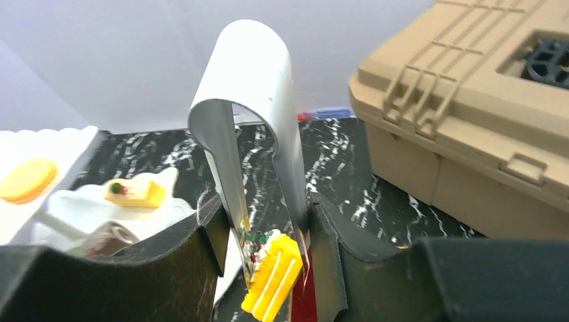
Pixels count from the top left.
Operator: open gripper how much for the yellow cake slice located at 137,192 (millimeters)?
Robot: 35 millimeters
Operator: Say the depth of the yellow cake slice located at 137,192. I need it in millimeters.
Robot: 353 millimeters
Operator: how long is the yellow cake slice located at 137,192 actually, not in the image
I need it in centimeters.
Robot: 7.0 centimeters
